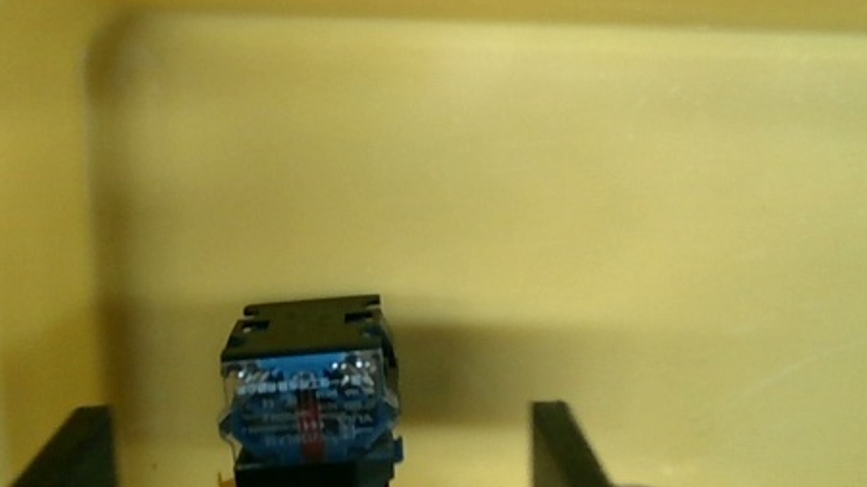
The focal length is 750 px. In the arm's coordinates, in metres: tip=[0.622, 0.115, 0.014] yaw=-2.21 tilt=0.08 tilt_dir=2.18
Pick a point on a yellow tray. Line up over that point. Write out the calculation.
Yellow tray: at (644, 153)
Spot straight below the gripper: (323, 422)
Gap right in the picture ≈ 0.072 m
Gap up in the picture ≈ 0.057 m
Picture right, in the arm's axes = (cos(yaw), sin(yaw)) = (cos(-2.21), sin(-2.21)) = (-0.597, -0.803)
Picture up, in the arm's axes = (-sin(yaw), cos(yaw)) = (0.803, -0.597)
Move = gap right × picture right + gap up × picture up = 0.072 × (-0.597, -0.803) + 0.057 × (0.803, -0.597) = (0.003, -0.092) m
Goal = tip + move = (0.622, 0.115) + (0.003, -0.092) = (0.625, 0.023) m
Distance to move = √(0.003² + (-0.092)²) = 0.092 m
Already lined up (within 0.02 m)? 0.092 ≥ 0.02, so no
